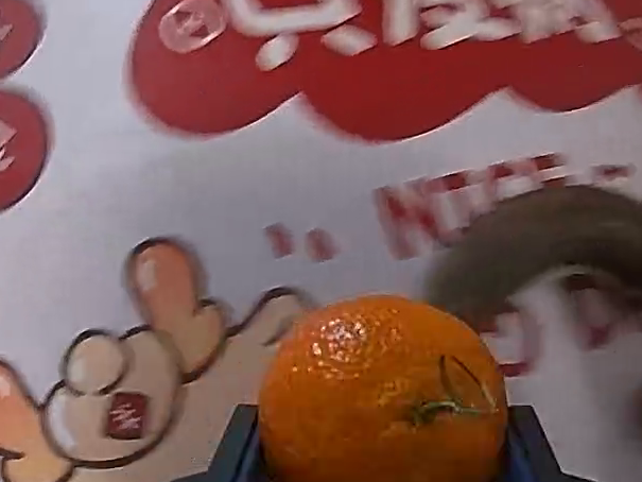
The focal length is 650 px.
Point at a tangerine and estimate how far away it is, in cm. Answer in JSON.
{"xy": [380, 395], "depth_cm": 9.8}
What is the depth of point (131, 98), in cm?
25.2
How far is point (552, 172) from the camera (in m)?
0.28
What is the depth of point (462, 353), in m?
0.11
